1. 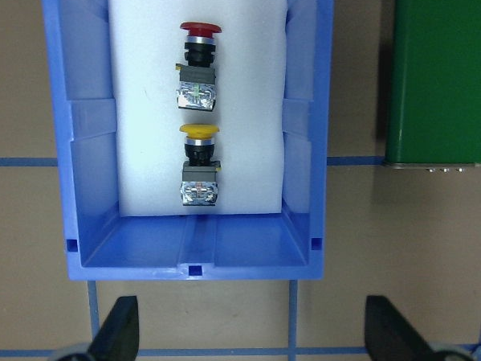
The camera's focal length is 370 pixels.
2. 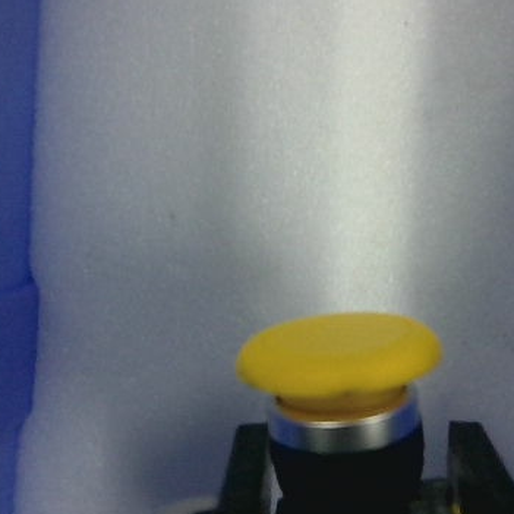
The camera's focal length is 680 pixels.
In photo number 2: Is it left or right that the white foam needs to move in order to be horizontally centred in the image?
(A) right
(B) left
B

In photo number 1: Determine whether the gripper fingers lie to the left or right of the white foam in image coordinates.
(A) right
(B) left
A

